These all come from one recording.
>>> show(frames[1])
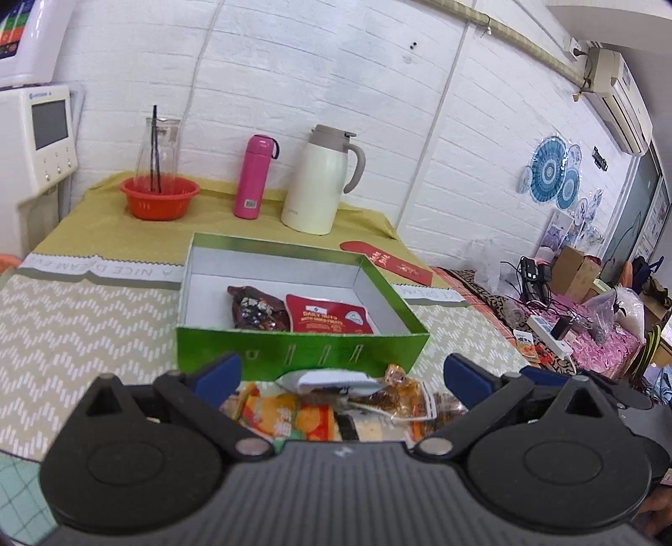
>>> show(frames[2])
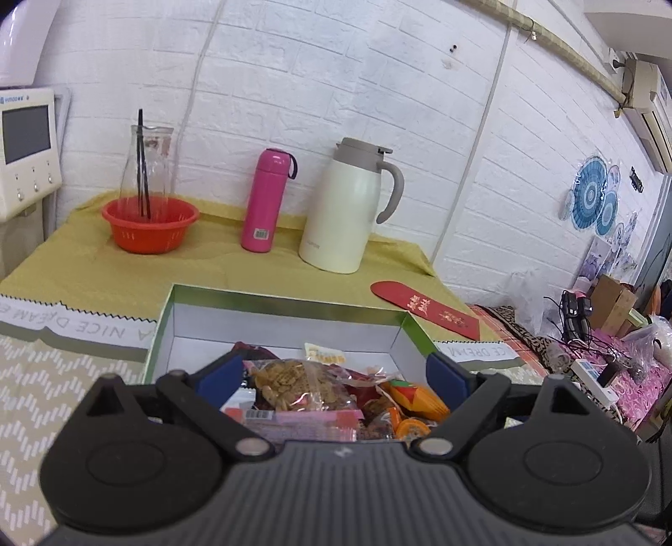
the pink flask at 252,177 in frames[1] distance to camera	665 mm
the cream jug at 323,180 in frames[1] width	144 mm
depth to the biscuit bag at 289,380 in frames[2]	238 mm
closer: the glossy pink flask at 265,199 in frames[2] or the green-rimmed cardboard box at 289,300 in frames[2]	the green-rimmed cardboard box
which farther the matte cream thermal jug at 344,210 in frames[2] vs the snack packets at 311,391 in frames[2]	the matte cream thermal jug
